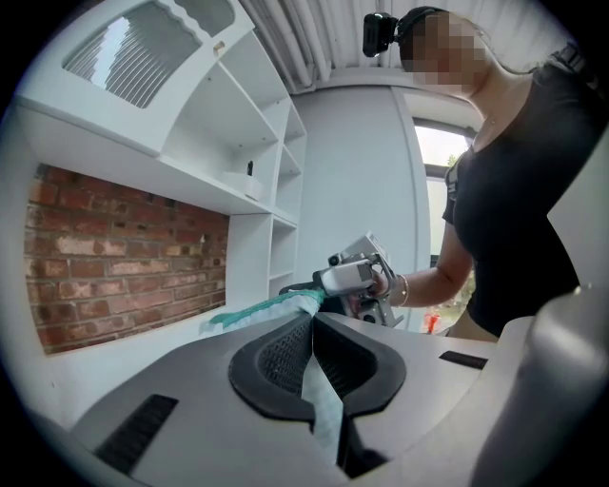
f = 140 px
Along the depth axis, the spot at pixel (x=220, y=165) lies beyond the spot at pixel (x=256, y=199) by 8.8 cm.
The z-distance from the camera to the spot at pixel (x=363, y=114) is 91.8 cm.
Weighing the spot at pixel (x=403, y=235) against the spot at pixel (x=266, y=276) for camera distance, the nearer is the spot at pixel (x=266, y=276).
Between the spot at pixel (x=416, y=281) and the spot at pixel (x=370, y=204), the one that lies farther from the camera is the spot at pixel (x=370, y=204).
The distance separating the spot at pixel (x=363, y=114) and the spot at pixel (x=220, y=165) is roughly 118.2 cm.
